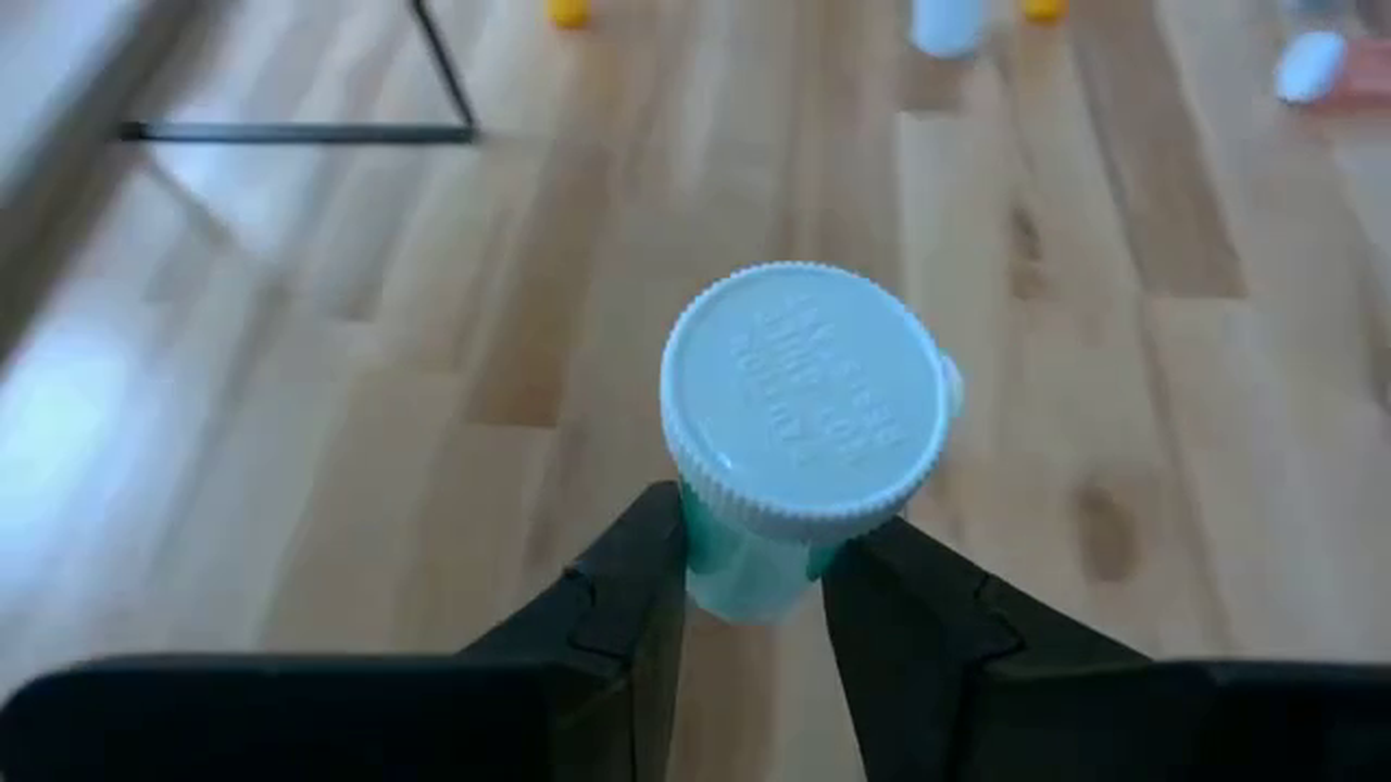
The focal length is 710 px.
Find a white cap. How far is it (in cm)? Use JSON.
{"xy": [809, 376], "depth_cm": 6.9}
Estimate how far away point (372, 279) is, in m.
0.313
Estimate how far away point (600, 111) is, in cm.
35.0
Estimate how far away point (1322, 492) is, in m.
0.234
